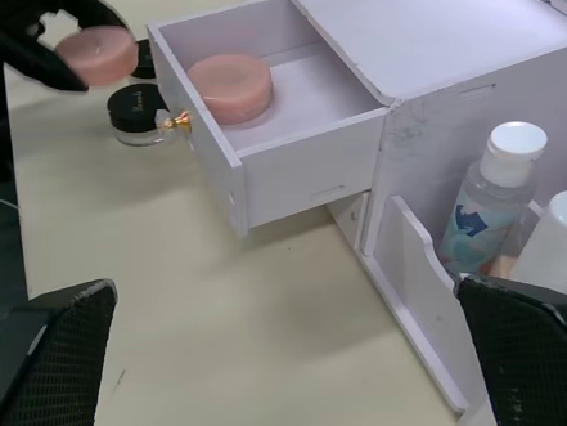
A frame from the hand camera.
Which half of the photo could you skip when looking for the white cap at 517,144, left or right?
left

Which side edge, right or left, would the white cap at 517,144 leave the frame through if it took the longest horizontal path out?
left

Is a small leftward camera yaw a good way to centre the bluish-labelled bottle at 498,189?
no

